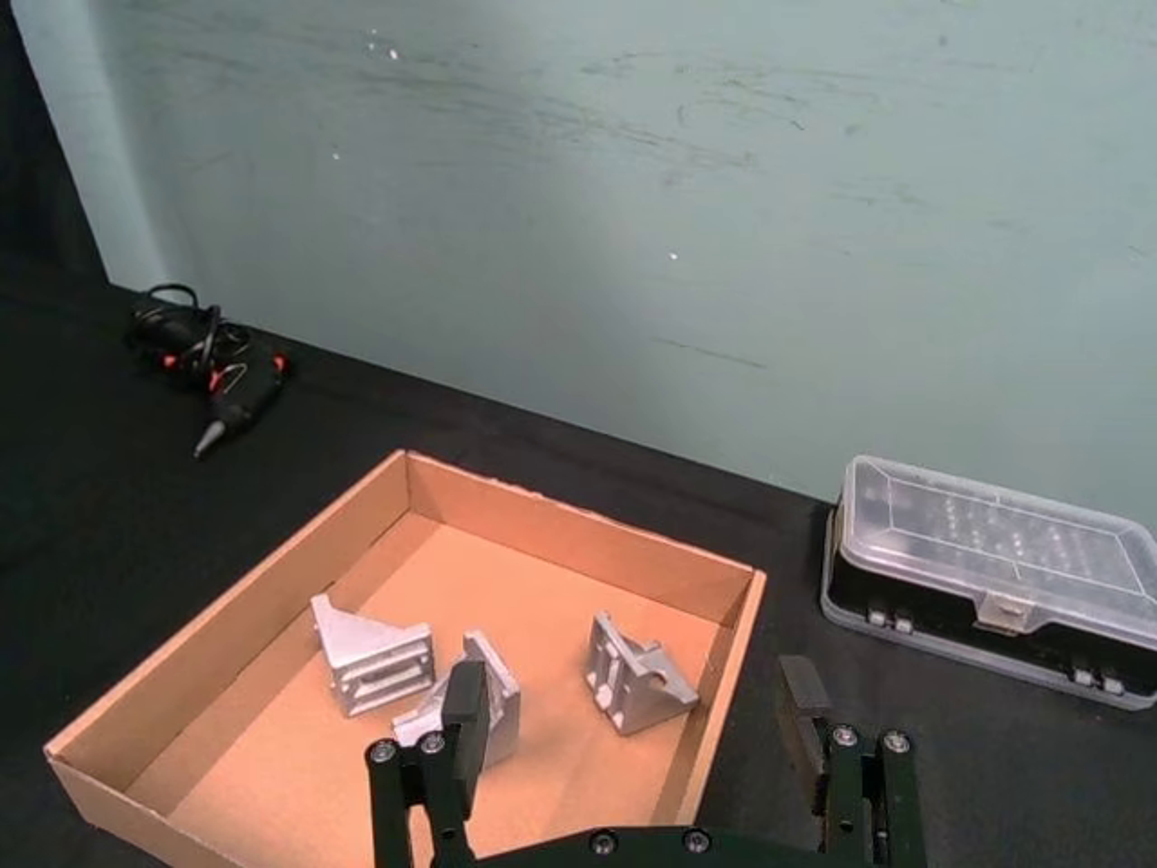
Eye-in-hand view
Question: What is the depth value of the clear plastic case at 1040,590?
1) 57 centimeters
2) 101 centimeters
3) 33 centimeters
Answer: 3

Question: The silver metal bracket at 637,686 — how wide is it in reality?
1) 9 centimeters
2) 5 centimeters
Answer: 2

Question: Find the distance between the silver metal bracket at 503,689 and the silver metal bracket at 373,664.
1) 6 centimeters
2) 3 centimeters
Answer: 1

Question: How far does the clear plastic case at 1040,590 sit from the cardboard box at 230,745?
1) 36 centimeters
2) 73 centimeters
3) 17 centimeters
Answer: 1

